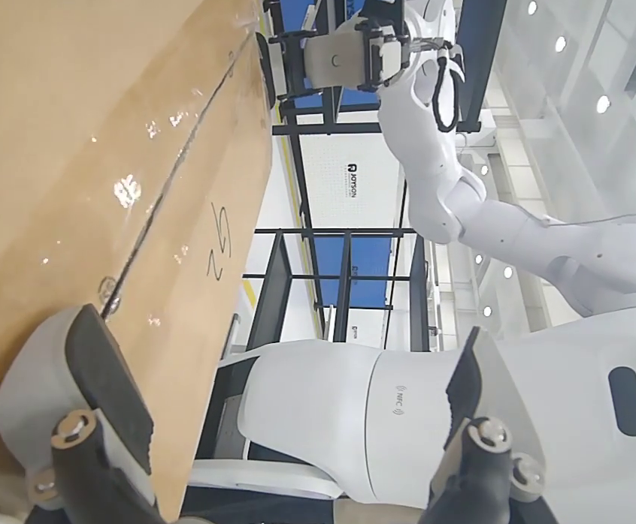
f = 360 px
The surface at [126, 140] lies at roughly 12.3 cm from the camera.
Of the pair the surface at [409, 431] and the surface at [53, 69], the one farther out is the surface at [409, 431].
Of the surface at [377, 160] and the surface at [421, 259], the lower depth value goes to the surface at [421, 259].
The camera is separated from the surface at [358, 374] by 47.9 cm.
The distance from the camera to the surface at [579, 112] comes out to 498.4 cm.
